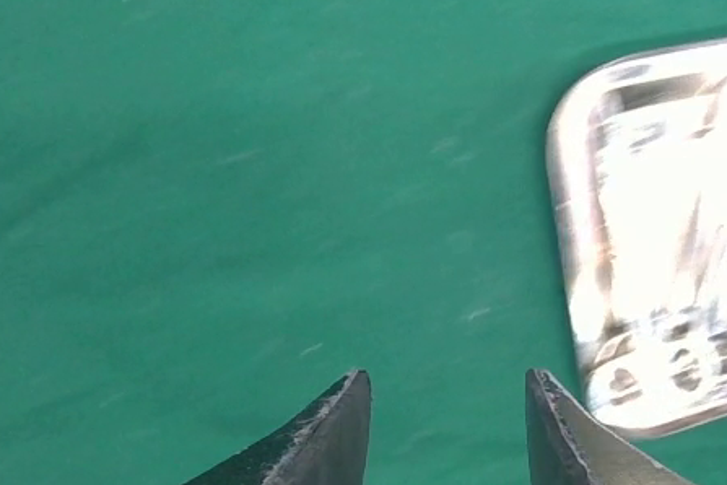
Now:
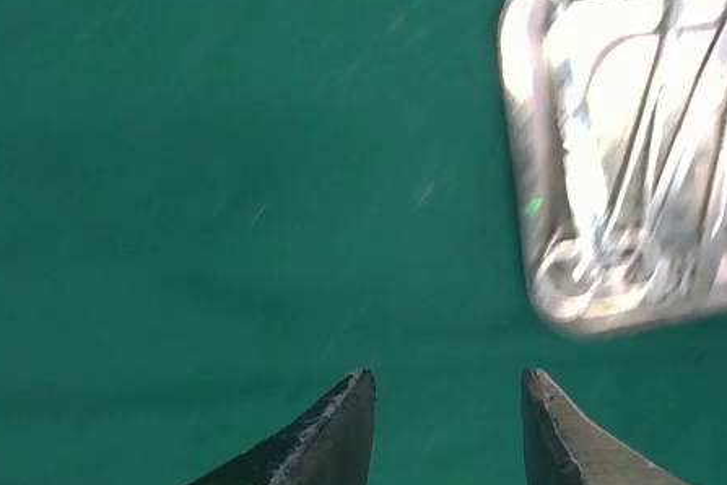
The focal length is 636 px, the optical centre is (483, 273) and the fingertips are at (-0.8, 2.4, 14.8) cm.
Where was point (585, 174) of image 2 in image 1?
[634, 276]
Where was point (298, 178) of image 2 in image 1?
[350, 306]
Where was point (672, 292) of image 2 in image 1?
[724, 381]
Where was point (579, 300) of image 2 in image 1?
[632, 397]
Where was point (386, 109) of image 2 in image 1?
[436, 231]
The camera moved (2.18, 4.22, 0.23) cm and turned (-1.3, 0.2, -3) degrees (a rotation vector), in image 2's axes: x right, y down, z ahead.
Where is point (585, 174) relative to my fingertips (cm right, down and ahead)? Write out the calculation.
Match in image 1: (634, 276)
Lens distortion: small
With the camera's turn undone = (634, 276) rotated by (1.3, -0.2, 3) degrees = (632, 269)
Shift in y = 269 - 174 = 95 px
Pixels from centre = 269 - 273 = -4 px
Depth = (focal length * move down - pixels from centre * move ahead) / shift = (636 * 4.22 - (-4) * 0.23) / 95 = (2683.92 - (-0.92)) / 95 = 2684.84 / 95 = 28.3 cm
Right of the camera = (x - centre x) * depth / focal length = (585 - 483) * 28.3 / 636 = 4.5 cm
Down from the camera = (y - centre y) * depth / focal length = (174 - 273) * 28.3 / 636 = -4.4 cm
From the fingertips = (right, down, depth) - fingertips = (4.5, -4.4, 28.3) - (-0.8, 2.4, 14.8) = (5.3, -6.8, 13.5) cm
Between the fingers? no
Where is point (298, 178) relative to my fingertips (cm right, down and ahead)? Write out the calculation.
Match in image 1: (350, 306)
Lens distortion: small
With the camera's turn undone = (350, 306) rotated by (1.3, -0.2, 3) degrees = (347, 285)
Shift in y = 285 - 178 = 107 px
Pixels from centre = 285 - 273 = 12 px
Depth = (focal length * move down - pixels from centre * move ahead) / shift = (636 * 4.22 - 12 * 0.23) / 107 = (2683.92 - 2.76) / 107 = 2681.16 / 107 = 25.1 cm
Right of the camera = (x - centre x) * depth / focal length = (298 - 483) * 25.1 / 636 = -7.3 cm
Down from the camera = (y - centre y) * depth / focal length = (178 - 273) * 25.1 / 636 = -3.7 cm
From the fingertips = (right, down, depth) - fingertips = (-7.3, -3.7, 25.1) - (-0.8, 2.4, 14.8) = (-6.5, -6.1, 10.3) cm
Between the fingers? no
